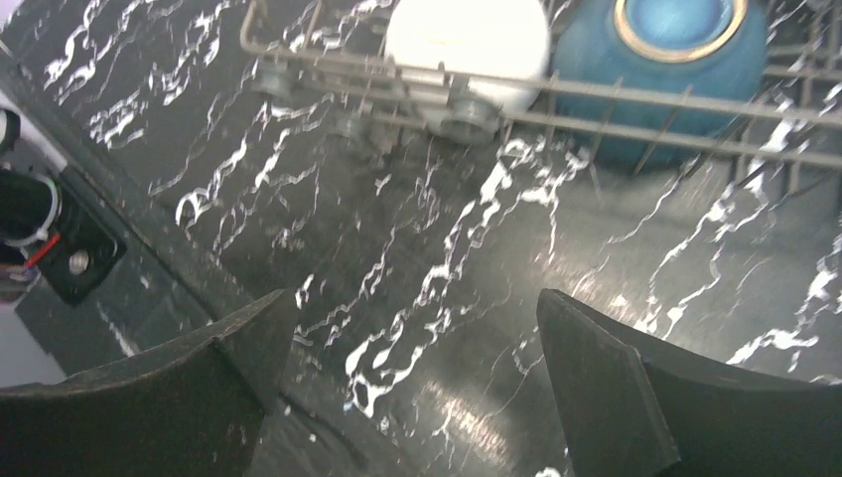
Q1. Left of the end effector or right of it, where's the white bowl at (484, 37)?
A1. Right

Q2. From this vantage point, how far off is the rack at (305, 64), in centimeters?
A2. Approx. 25.4 cm

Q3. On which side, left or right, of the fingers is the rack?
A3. Left

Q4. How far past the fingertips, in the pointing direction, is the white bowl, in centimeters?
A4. Approx. 17.3 cm

